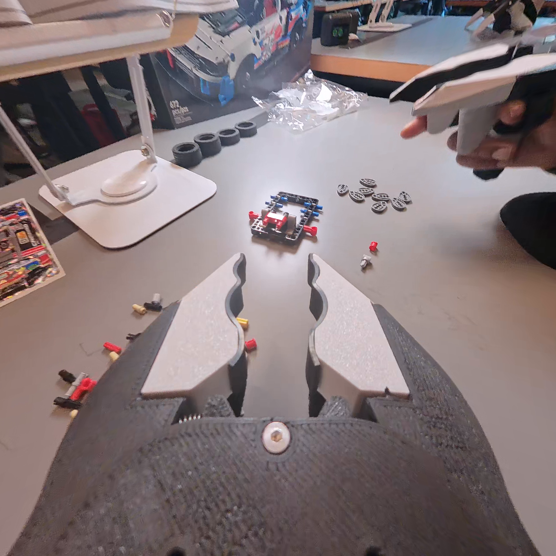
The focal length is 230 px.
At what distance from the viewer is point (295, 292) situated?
222 mm

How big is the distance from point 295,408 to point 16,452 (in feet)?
0.591

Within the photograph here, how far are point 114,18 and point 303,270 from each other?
0.285 metres

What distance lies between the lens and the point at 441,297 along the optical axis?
0.215 meters

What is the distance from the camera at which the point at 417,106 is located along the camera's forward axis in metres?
0.188

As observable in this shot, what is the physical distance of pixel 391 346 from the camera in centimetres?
7.6

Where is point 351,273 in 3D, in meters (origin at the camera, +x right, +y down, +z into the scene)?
(0.074, -0.005, 0.235)

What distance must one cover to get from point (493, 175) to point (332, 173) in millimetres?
190

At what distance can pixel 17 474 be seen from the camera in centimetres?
14.2

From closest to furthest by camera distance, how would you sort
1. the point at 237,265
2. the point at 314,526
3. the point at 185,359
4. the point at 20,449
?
the point at 314,526
the point at 185,359
the point at 237,265
the point at 20,449

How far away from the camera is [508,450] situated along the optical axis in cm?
14.4

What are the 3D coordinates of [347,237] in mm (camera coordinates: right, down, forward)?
(79, -46, 268)

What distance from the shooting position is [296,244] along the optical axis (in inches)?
10.33

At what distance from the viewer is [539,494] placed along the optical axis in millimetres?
131

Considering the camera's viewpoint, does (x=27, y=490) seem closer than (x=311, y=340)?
No

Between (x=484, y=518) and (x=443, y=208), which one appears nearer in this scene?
(x=484, y=518)

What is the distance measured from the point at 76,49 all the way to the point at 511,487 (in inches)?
17.50

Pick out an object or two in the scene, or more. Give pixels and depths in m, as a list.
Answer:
- sticker sheet [21,252]: 0.262 m
- plastic bag [309,102]: 0.506 m
- red pin [373,246]: 0.249 m
- white stand [129,195]: 0.315 m
- grey pin [365,261]: 0.236 m
- grey table [451,301]: 0.212 m
